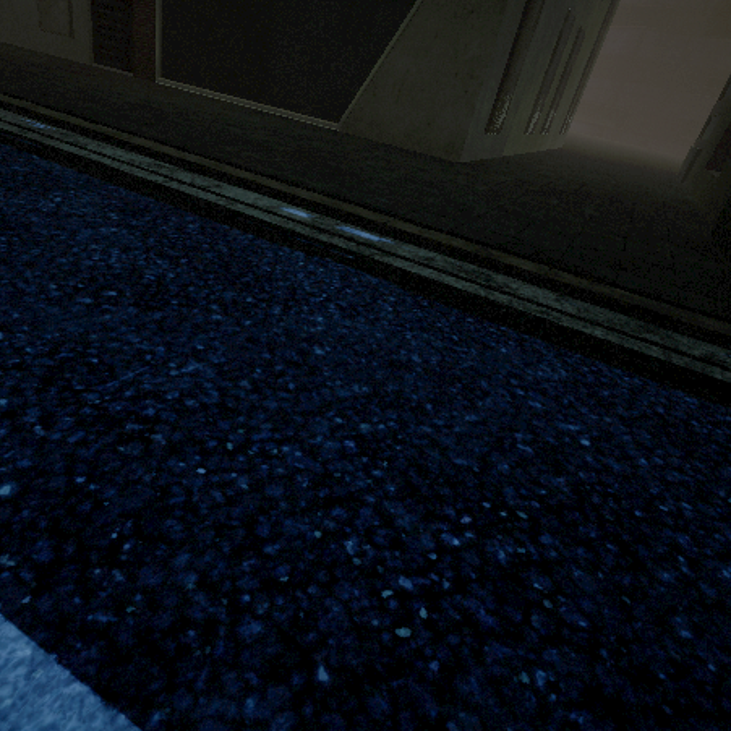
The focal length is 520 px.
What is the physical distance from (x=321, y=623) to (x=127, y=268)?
1.97 m

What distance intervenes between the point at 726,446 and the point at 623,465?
611 millimetres

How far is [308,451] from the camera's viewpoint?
151 centimetres

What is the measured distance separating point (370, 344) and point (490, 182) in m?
5.77

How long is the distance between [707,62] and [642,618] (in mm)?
48168

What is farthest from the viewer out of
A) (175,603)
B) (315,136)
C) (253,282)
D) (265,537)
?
(315,136)

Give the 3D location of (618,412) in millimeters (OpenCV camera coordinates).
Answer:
(1013, 202, 2210)

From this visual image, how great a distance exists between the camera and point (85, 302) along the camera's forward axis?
2.00 metres

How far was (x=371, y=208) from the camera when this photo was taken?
174 inches

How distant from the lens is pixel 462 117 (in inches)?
329

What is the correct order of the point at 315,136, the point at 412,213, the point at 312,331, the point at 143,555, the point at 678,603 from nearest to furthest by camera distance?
the point at 143,555
the point at 678,603
the point at 312,331
the point at 412,213
the point at 315,136

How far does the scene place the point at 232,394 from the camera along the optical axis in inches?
65.9

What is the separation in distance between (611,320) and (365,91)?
7.04m

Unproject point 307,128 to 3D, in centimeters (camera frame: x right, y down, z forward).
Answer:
(-97, -371, 853)

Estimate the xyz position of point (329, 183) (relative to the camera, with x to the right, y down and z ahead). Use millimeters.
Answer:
(-356, -1647, 4926)

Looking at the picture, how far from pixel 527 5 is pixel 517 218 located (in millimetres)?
5034

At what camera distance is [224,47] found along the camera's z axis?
9605 millimetres

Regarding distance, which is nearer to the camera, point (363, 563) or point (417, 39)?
point (363, 563)

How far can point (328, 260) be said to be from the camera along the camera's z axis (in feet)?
10.3

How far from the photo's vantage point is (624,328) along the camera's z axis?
3.20 meters

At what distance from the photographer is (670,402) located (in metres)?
2.41

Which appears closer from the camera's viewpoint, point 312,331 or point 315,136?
point 312,331

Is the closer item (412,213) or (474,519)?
(474,519)
